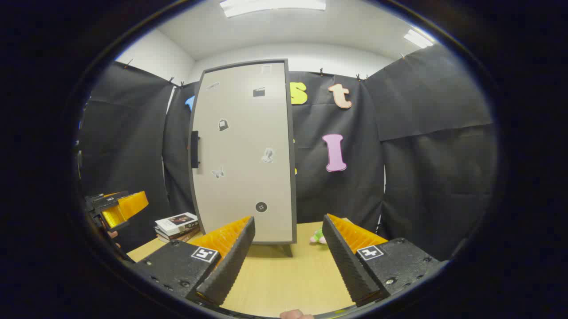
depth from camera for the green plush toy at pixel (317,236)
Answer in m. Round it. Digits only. 0.59
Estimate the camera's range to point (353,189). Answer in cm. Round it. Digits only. 102
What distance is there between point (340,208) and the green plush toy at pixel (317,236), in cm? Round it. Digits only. 54
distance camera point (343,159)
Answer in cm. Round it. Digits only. 103
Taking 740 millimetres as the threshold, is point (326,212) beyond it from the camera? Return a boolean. True
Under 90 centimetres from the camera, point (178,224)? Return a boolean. True
